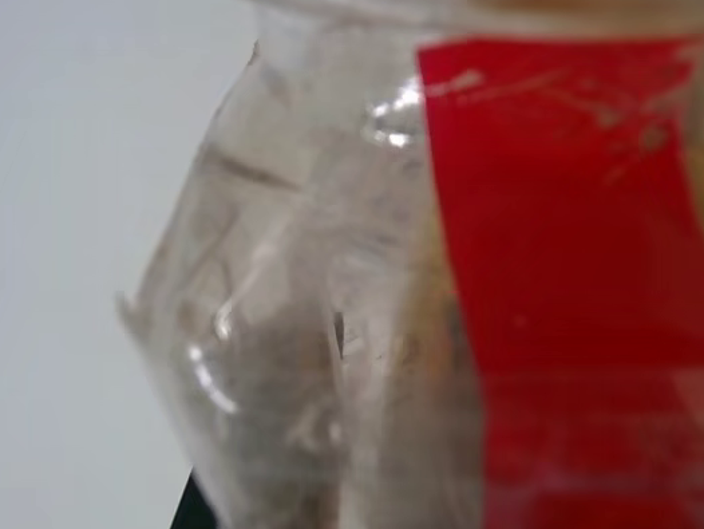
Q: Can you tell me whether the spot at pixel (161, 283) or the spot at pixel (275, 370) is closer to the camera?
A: The spot at pixel (275, 370) is the nearer one.
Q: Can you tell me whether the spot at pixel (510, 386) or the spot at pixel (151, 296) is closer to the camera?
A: The spot at pixel (510, 386) is the nearer one.
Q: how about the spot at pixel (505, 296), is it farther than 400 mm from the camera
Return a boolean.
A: false
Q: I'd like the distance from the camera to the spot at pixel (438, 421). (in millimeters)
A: Estimated at 163 mm.
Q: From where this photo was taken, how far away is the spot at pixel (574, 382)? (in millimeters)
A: It's roughly 159 mm from the lens.
